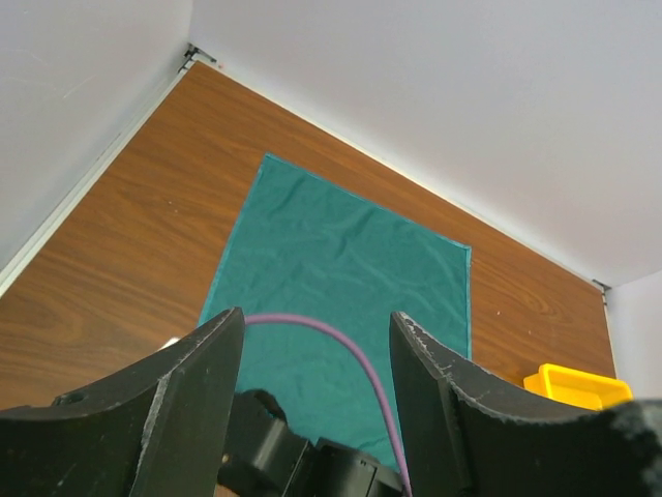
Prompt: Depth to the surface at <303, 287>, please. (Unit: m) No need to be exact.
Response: It's about 0.65 m away.

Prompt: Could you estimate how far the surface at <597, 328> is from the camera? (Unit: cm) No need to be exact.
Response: Close to 96 cm.

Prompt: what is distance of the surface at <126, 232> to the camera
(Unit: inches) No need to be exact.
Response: Roughly 22 in from the viewpoint.

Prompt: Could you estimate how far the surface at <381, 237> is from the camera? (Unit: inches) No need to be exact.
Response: Its depth is about 30 in.

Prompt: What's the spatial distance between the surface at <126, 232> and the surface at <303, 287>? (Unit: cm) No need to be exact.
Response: They're about 27 cm apart.

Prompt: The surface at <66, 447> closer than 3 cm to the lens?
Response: nope

